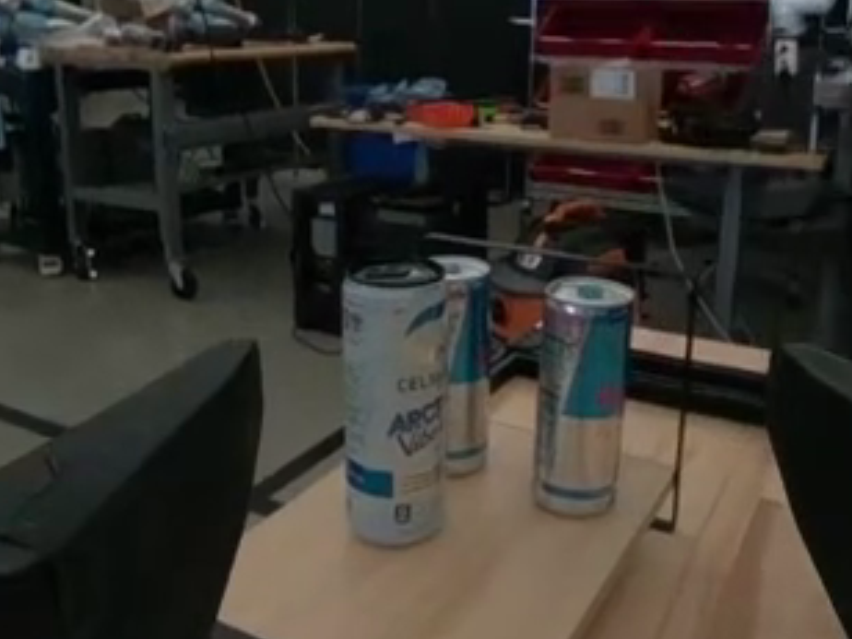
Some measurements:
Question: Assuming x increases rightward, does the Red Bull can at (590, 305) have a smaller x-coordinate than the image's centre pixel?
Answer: No

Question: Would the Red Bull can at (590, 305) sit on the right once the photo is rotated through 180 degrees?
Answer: No

